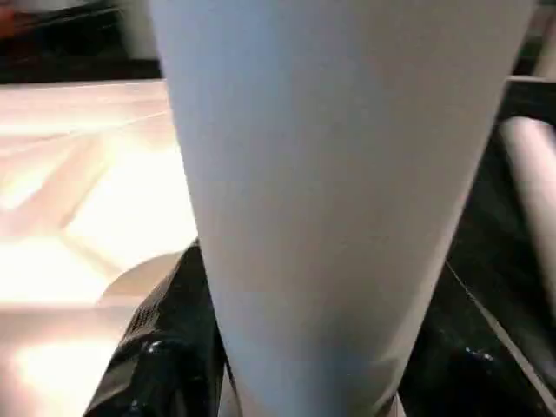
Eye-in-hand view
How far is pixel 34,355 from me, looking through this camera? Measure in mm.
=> The depth is 148 millimeters.
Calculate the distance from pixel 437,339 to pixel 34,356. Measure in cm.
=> Straight line: 16.4 centimeters.
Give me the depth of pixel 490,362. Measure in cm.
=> Depth: 5.9 centimeters.
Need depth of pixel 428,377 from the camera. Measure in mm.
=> Pixel 428,377 sits about 69 millimeters away.
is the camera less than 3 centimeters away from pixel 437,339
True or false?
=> False.
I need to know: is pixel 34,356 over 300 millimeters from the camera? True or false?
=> False.
